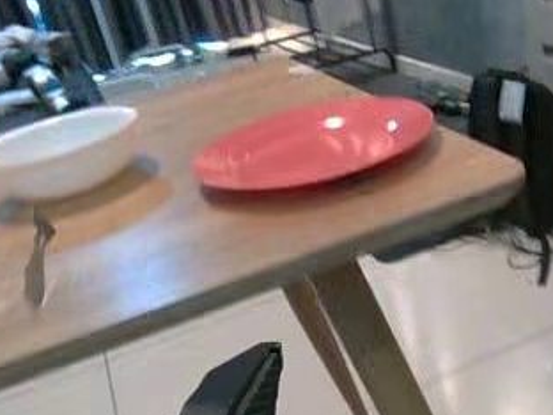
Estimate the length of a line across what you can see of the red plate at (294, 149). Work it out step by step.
True size: about 19.3 cm
Edges: (196, 173), (432, 117)
Apparent size = sqrt((432 - 196)^2 + (173 - 117)^2) = 243 px
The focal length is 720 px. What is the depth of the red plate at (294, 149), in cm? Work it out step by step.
Depth = focal length * true size / apparent size = 720 * 19.3 / 243 = 57.2 cm
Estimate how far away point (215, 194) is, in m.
0.562
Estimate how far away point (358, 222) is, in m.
0.470
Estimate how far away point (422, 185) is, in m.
0.497
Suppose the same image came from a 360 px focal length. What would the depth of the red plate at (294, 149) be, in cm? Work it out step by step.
Depth = focal length * true size / apparent size = 360 * 19.3 / 243 = 28.6 cm
